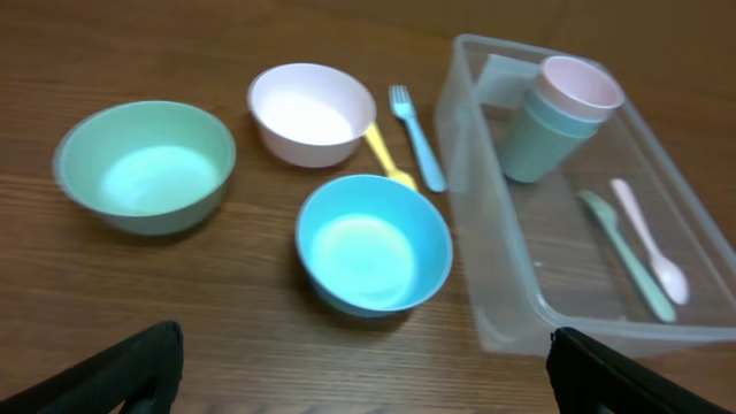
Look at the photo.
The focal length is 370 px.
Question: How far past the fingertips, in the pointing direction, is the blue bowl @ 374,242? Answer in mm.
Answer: 211 mm

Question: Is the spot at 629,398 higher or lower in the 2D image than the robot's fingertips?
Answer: Lower

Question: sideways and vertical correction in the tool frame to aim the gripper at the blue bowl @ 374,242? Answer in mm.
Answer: Right 5 mm and down 99 mm

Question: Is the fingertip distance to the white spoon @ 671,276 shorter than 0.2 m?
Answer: No

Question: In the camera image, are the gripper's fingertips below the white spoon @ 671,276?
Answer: Yes

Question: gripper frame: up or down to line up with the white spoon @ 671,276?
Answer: Down

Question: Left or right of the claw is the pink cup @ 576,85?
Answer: Right

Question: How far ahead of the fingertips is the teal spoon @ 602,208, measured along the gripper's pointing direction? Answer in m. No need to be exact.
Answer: 0.28 m

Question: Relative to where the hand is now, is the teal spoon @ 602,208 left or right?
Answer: Right

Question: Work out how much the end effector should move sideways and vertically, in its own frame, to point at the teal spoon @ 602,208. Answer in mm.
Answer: Right 247 mm and down 101 mm

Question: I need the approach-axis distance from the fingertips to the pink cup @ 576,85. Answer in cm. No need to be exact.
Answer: 29 cm

